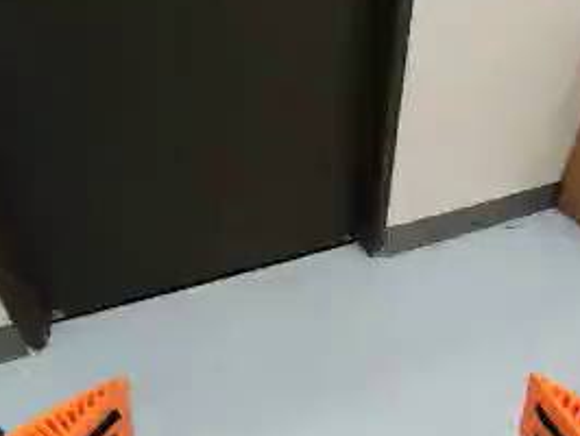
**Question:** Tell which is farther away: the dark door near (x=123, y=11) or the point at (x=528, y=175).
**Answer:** Farther: the point at (x=528, y=175)

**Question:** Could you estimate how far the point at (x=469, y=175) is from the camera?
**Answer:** Roughly 1.52 meters from the viewpoint.

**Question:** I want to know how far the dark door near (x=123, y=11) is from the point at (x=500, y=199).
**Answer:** I'd say 1.16 meters.

